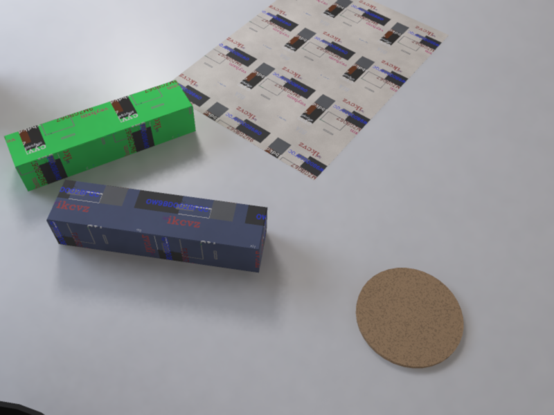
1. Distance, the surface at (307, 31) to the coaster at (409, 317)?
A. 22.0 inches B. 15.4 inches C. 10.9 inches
B
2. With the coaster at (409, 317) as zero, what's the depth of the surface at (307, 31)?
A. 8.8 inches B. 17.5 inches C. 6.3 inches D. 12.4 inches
A
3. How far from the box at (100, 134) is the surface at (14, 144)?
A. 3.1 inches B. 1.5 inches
A
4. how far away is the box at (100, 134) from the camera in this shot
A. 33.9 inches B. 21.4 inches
B
